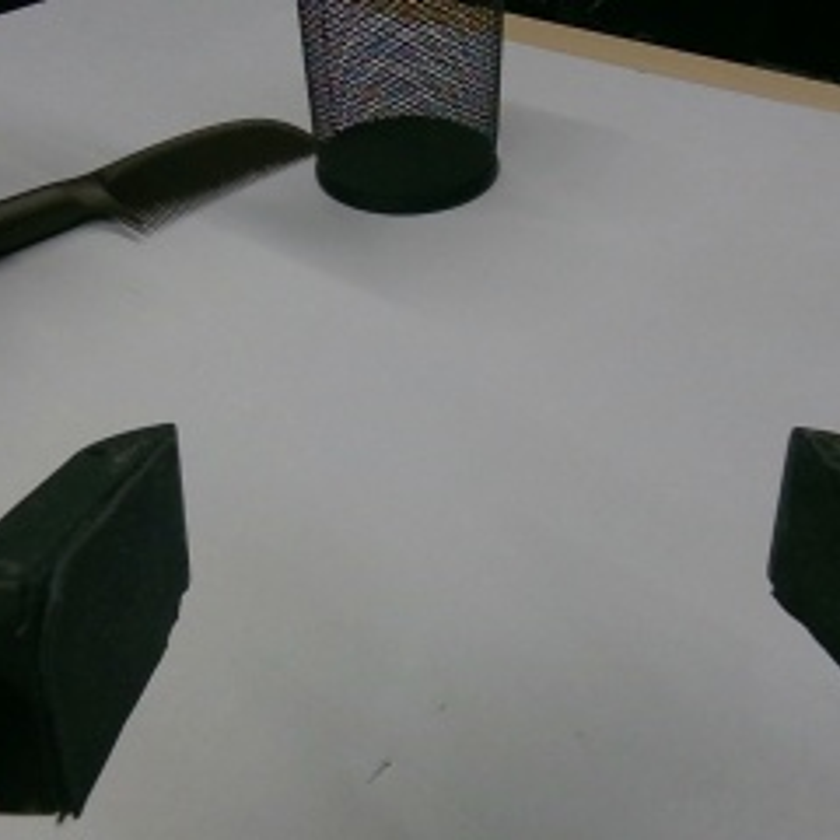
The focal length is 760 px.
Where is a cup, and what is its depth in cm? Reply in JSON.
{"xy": [400, 54], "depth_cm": 27.5}
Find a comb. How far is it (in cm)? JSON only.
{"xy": [194, 166], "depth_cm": 35.1}
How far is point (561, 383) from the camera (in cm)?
24.6
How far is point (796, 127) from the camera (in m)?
0.364
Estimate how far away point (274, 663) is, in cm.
18.1
